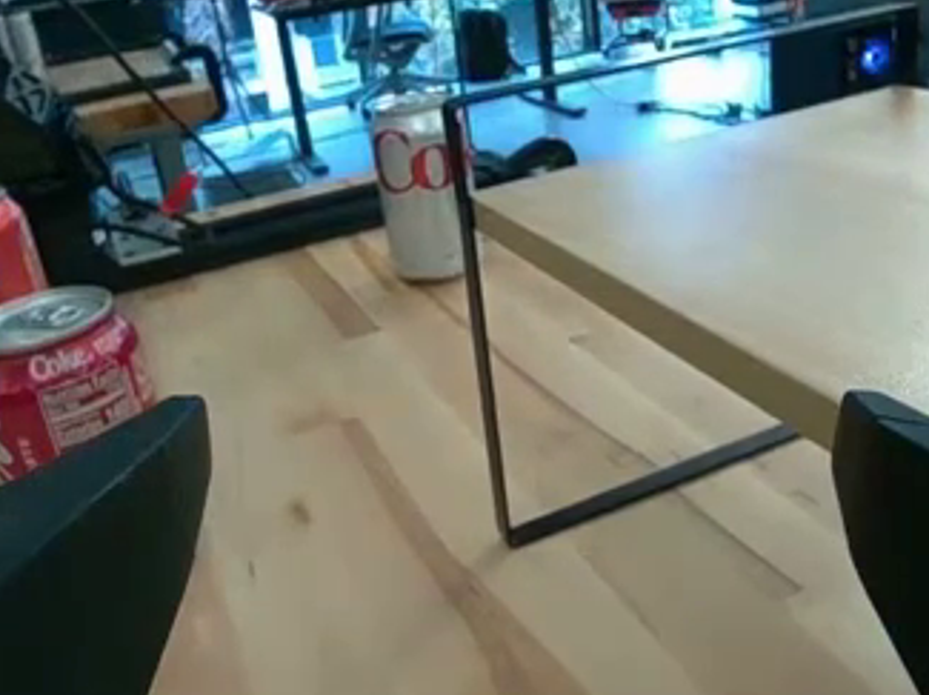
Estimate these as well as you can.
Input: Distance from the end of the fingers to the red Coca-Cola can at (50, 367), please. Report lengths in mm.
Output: 310 millimeters
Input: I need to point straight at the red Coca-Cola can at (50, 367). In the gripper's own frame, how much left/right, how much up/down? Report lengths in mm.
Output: 174 millimeters to the left, then 103 millimeters down
